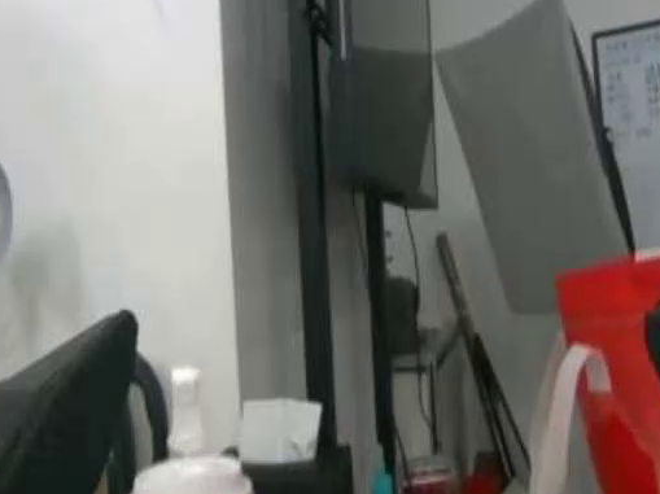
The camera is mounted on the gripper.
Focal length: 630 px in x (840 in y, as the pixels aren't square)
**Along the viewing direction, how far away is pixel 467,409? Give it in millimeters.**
Roughly 3531 mm from the viewpoint.

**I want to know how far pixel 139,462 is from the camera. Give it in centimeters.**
About 102.2 cm.

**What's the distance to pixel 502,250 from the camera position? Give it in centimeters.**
About 214.1 cm from the camera.

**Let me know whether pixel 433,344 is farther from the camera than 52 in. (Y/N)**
Y

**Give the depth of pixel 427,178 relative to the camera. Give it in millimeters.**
Close to 1659 mm.

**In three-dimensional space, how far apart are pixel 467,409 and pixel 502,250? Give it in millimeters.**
roughly 1557 mm

